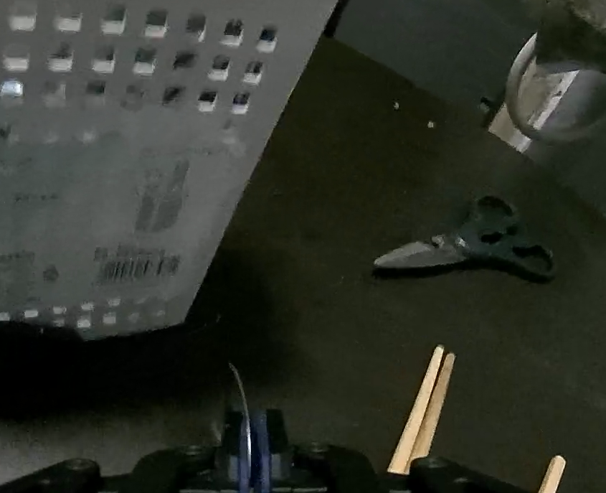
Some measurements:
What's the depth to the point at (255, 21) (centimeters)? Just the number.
12.8
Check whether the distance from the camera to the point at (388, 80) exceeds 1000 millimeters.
Nope
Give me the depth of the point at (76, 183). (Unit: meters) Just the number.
0.136
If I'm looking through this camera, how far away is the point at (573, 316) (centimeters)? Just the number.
36.5
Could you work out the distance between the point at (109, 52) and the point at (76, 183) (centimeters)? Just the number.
4.0
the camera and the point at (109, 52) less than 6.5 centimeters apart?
Nope
